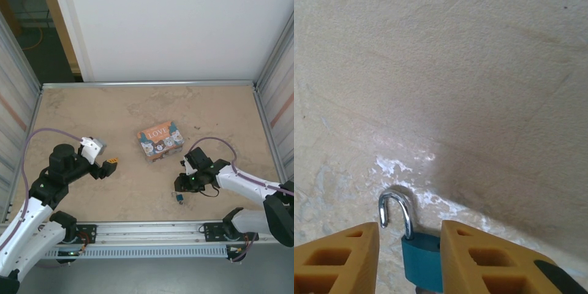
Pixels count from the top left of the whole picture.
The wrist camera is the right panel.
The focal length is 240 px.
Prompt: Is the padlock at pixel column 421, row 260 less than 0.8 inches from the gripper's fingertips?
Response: no

